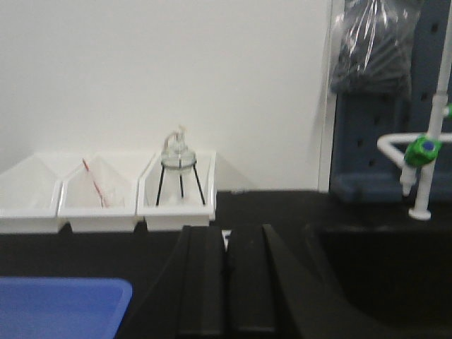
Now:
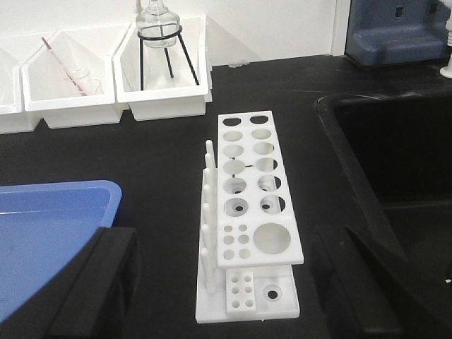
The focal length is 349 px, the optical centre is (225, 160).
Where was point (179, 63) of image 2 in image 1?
[190, 186]
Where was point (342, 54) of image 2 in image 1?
[326, 191]
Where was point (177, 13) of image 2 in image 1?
[194, 150]
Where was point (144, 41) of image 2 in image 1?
[165, 168]
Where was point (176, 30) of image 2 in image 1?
[192, 162]
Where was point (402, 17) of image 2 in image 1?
[375, 167]
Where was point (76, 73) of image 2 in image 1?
[104, 188]
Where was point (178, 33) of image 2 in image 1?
[193, 165]
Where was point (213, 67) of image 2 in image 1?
[218, 192]
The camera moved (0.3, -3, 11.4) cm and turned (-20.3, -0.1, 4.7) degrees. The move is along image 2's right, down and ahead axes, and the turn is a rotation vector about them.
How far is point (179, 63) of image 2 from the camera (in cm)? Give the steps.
In image 1: (190, 186)
Lens distortion: small
Corrected for the turn = (190, 186) rotated by (20.3, 0.1, -4.7) degrees = (186, 63)
Shift in x = 186 − 179 = 7 px, too small to triangulate
Depth by eye ≈ 77.6 cm
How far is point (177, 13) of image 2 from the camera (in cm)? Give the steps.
In image 1: (194, 150)
Lens distortion: small
Corrected for the turn = (194, 150) rotated by (20.3, 0.1, -4.7) degrees = (186, 22)
Shift in x = 186 − 177 = 9 px, too small to triangulate
Depth by eye ≈ 73.5 cm
